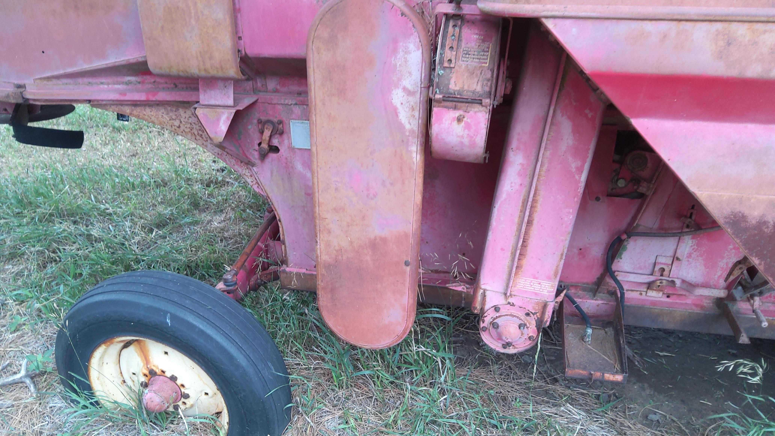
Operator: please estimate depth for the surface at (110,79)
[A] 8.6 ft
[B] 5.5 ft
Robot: B
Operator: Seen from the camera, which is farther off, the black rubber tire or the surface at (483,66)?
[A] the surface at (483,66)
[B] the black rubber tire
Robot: B
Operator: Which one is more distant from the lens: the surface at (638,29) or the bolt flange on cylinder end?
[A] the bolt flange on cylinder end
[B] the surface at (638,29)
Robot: A
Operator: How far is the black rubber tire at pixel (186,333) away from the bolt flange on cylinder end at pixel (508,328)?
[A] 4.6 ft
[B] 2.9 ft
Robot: B
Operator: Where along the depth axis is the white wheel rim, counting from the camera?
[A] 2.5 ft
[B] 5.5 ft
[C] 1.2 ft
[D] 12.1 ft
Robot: B
